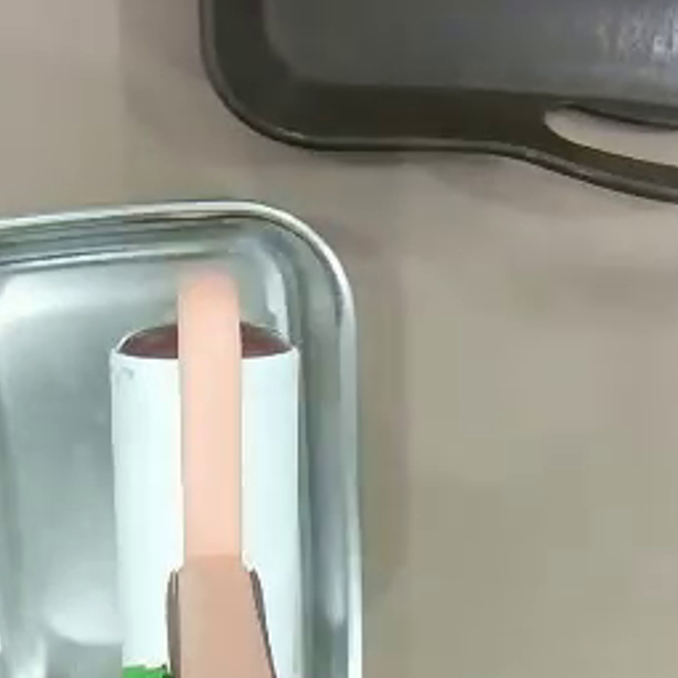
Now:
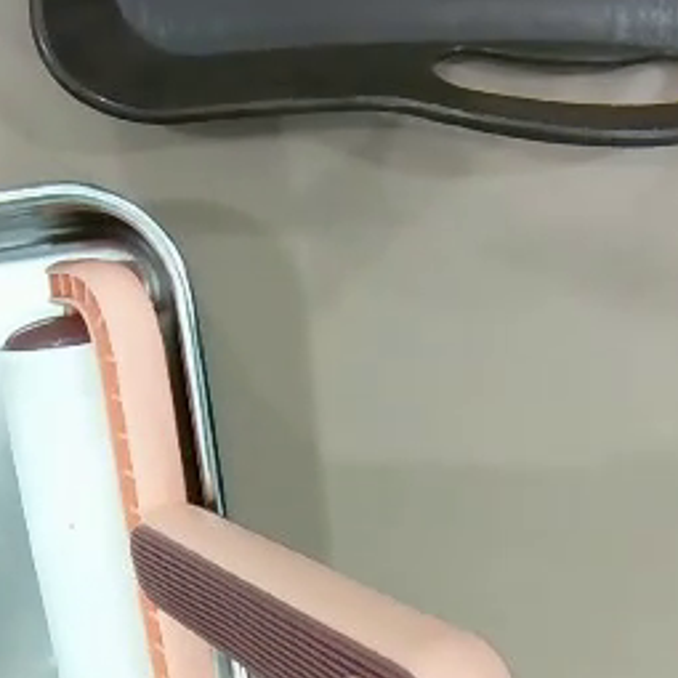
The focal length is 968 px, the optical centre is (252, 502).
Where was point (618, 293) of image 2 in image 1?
[672, 327]
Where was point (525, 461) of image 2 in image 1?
[582, 470]
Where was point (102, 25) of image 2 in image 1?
[250, 47]
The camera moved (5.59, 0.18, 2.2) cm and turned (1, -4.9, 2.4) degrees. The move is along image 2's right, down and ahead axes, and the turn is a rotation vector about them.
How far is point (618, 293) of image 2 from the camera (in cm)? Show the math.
In image 1: (672, 327)
Lens distortion: too large to triangulate
Depth ≈ 26.5 cm
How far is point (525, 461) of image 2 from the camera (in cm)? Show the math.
In image 1: (582, 470)
Lens distortion: too large to triangulate
Depth ≈ 28.0 cm
